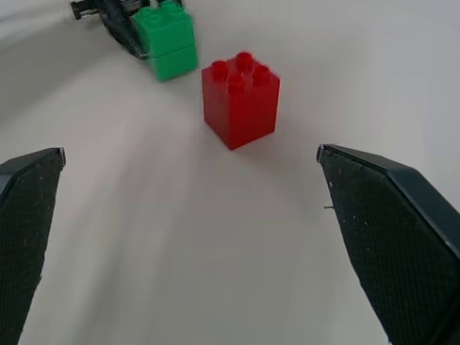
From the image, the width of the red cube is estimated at 1.6 in.
